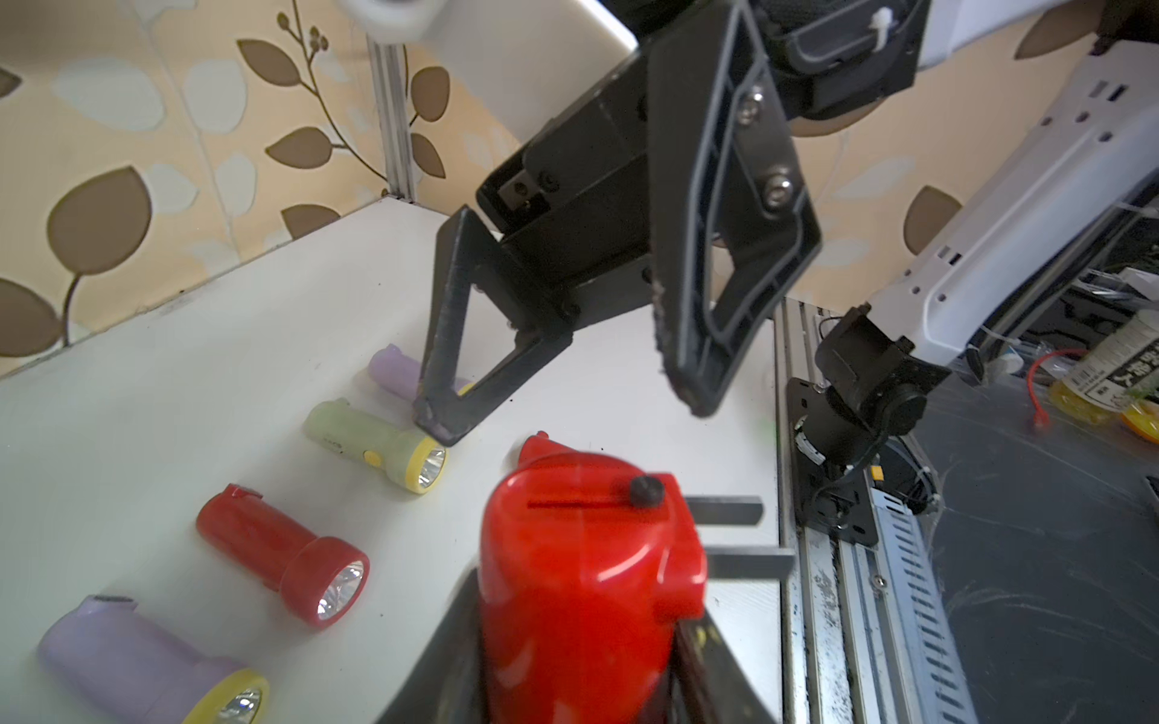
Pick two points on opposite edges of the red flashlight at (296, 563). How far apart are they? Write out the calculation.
Physical span ≈ 12.5 cm
Edges: (203, 506), (355, 600)
Span in pixels = √((355 - 203)² + (600 - 506)²) = 179 px
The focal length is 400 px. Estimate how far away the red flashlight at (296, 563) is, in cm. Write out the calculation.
Depth = focal length · physical span / span in pixels = 400 · 12.5 / 179 = 27.9 cm
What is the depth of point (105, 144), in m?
0.411
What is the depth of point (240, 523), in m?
0.278
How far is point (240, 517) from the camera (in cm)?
28.0
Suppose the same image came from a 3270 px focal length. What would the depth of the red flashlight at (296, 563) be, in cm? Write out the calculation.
Depth = focal length · physical span / span in pixels = 3270 · 12.5 / 179 = 228.4 cm
